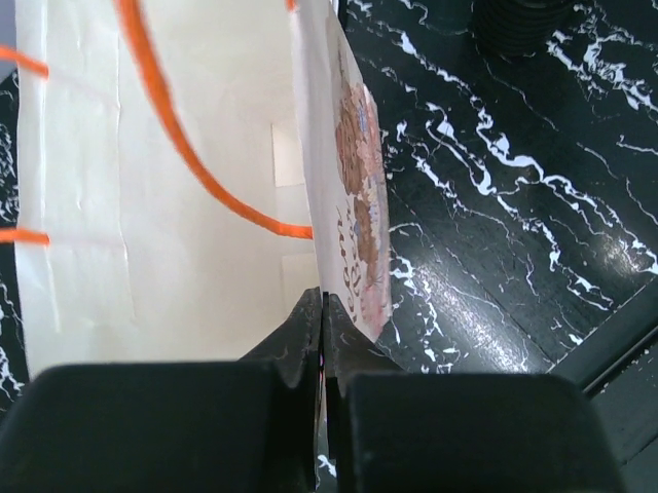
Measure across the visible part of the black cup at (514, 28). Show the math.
True size ≈ 8.0 cm
Edges: (473, 28), (555, 28)
Size in the image = 555 - 473 = 82 px
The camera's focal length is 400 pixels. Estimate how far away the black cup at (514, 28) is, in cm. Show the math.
Depth = focal length · true size / size in the image = 400 · 8.0 / 82 = 39.0 cm
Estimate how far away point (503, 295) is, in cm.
41.2
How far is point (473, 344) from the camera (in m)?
0.410
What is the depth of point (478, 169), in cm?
42.9
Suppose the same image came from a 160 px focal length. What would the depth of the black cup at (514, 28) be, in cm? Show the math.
Depth = focal length · true size / size in the image = 160 · 8.0 / 82 = 15.6 cm
